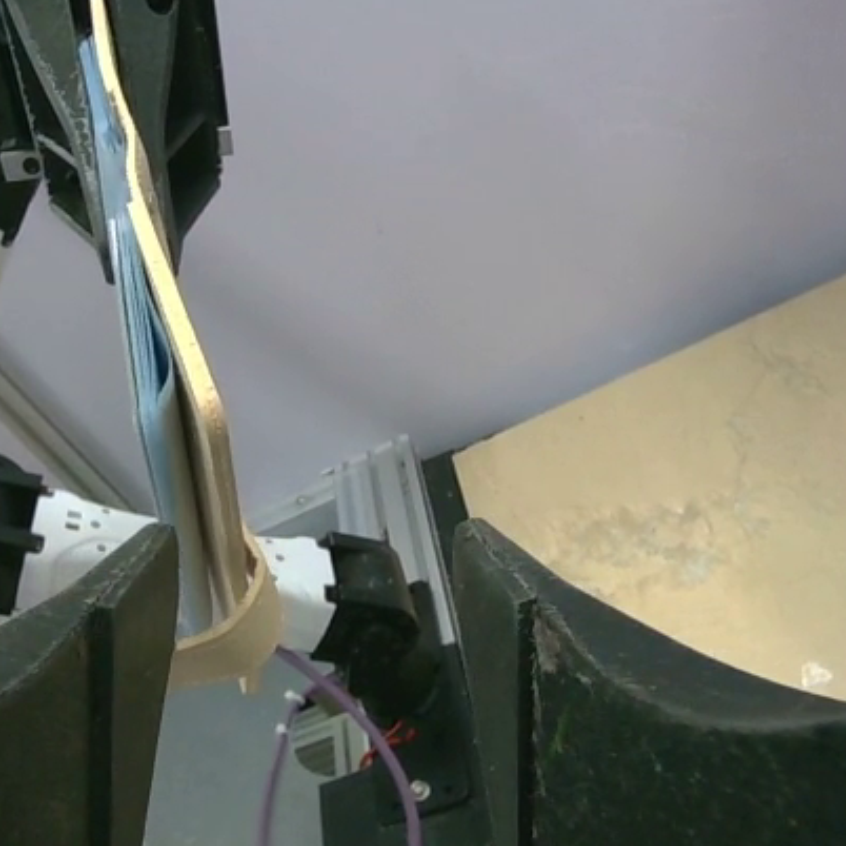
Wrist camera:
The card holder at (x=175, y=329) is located 44mm from the end effector's fingertips.
